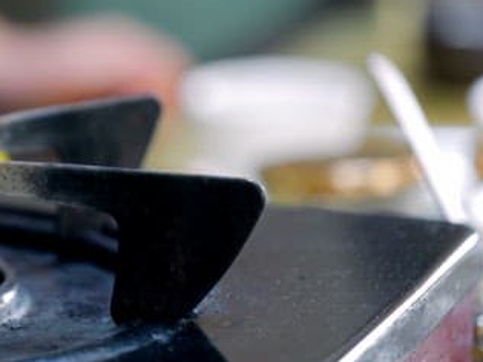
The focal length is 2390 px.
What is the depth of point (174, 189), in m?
0.831
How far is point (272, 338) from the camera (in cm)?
80.9
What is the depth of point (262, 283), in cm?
87.0
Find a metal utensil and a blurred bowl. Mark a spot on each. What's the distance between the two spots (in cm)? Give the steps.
Metal utensil: at (417, 135), depth ≈ 103.3 cm
Blurred bowl: at (273, 111), depth ≈ 148.4 cm
Difference across the image ≈ 2.5 cm
Depth difference = 148.4 - 103.3 = 45.1 cm
Straight-line distance = sqrt(difference across the image^2 + depth difference^2) = sqrt(2.5^2 + 45.1^2) = 45.2 cm
